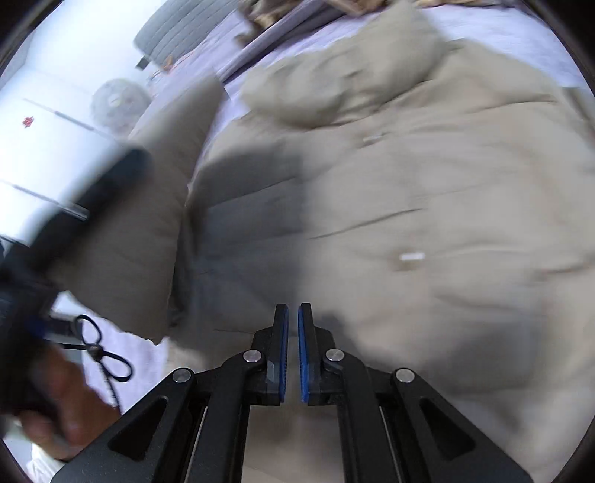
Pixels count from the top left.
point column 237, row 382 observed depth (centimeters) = 6.5
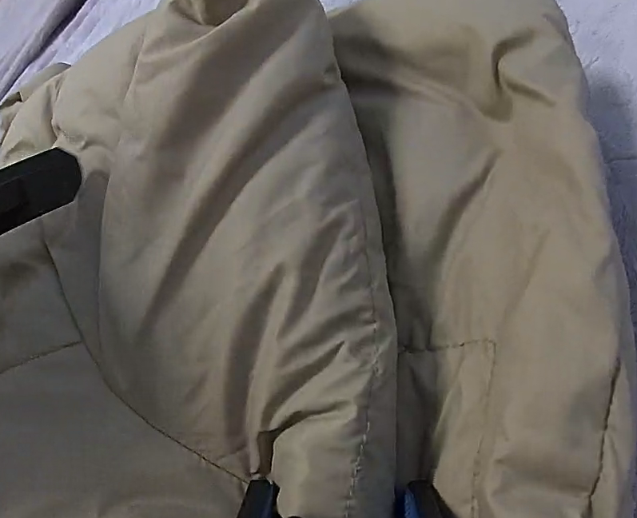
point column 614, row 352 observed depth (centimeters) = 9.0
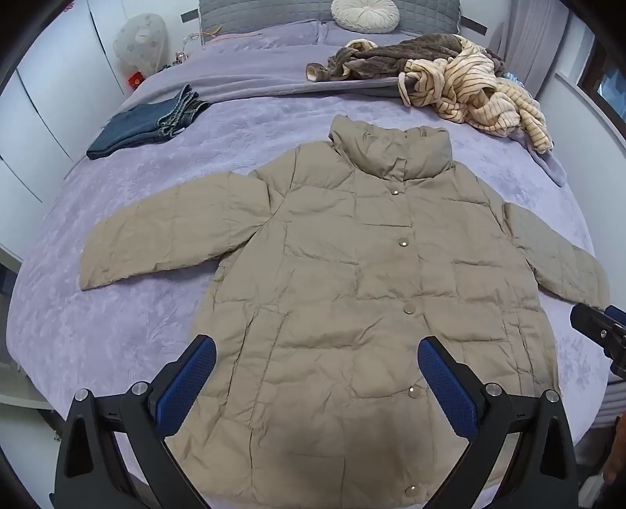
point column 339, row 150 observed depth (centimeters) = 38.8
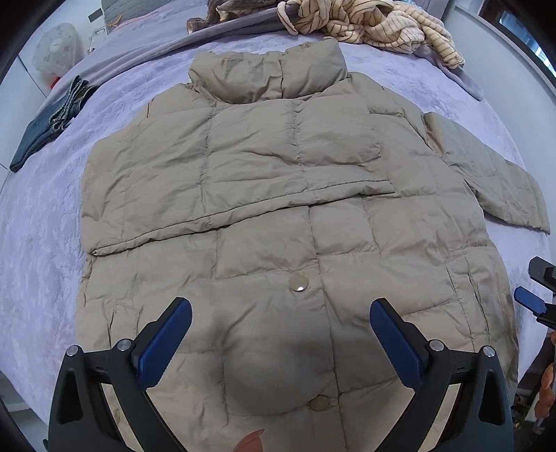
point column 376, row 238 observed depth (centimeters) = 18.1
